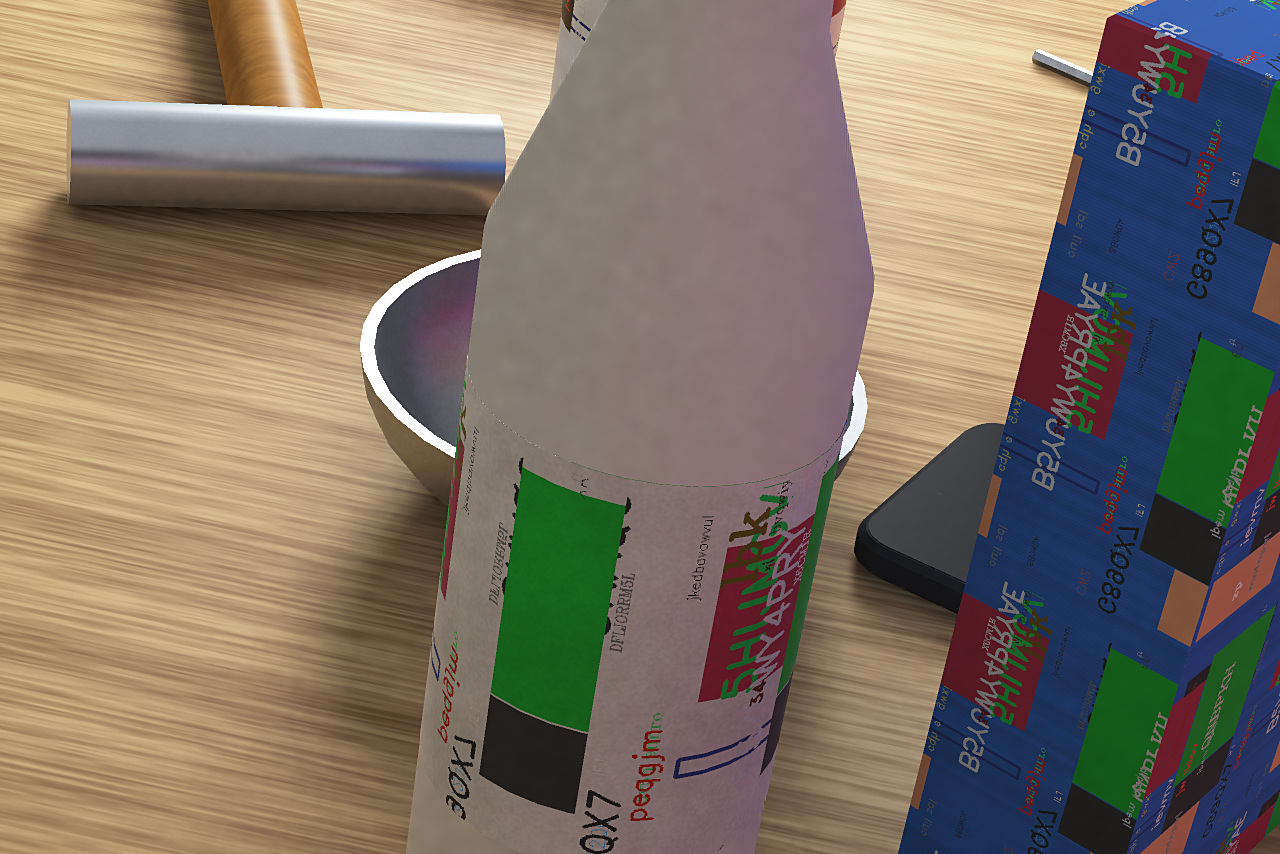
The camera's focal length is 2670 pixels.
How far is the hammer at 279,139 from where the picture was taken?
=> 67.7 centimetres
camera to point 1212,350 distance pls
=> 41.3 centimetres
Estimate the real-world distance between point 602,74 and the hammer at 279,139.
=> 30.9 centimetres
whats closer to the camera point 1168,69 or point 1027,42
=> point 1168,69
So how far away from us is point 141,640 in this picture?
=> 53.2 centimetres
